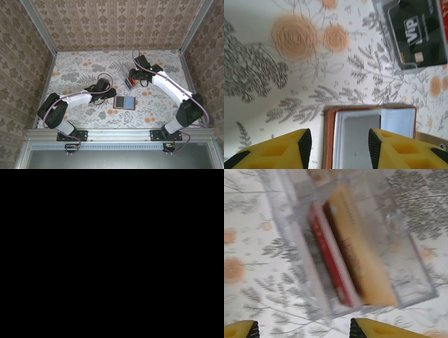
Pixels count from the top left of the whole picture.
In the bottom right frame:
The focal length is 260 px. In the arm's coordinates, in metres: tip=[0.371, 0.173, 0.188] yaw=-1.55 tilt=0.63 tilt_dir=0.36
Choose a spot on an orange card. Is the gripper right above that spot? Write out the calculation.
Orange card: at (358, 253)
Where the gripper would land: (338, 297)
Offset right in the picture: about 0.019 m
Offset up in the picture: about 0.033 m
Picture right, in the arm's axes = (cos(yaw), sin(yaw)) = (cos(-1.55), sin(-1.55)) = (0.021, -1.000)
Picture up, in the arm's axes = (-sin(yaw), cos(yaw)) = (1.000, 0.021)
Move = offset right * picture right + offset up * picture up = 0.019 * (0.021, -1.000) + 0.033 * (1.000, 0.021) = (0.033, -0.018) m
Target = tip + move = (0.371, 0.173) + (0.033, -0.018) = (0.404, 0.155) m
Length of the move = sqrt(0.033^2 + (-0.018)^2) = 0.038 m
Lined up (within 0.02 m)? 0.038 >= 0.02, so no
